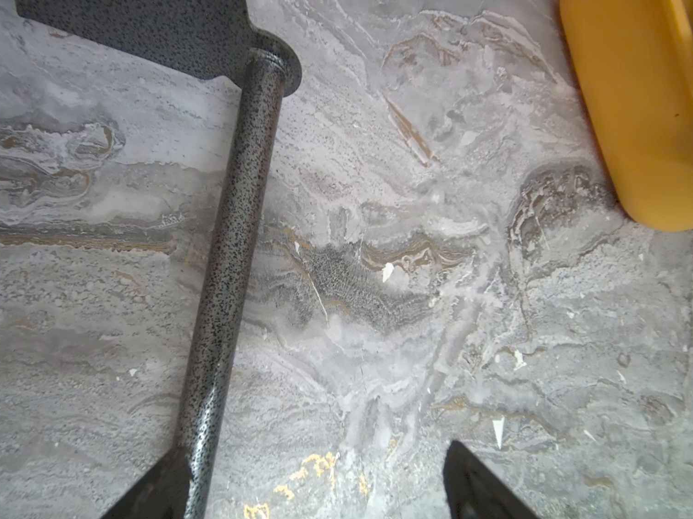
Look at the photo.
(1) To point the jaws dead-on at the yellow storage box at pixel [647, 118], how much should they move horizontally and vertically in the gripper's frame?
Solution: Right 8.9 inches / up 3.3 inches.
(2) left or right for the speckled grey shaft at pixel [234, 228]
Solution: Left.
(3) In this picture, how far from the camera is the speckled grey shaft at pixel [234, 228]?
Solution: 6.0 inches.
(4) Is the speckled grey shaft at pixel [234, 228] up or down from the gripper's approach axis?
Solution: Up.
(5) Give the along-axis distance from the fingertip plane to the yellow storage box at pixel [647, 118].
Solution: 6.9 inches.
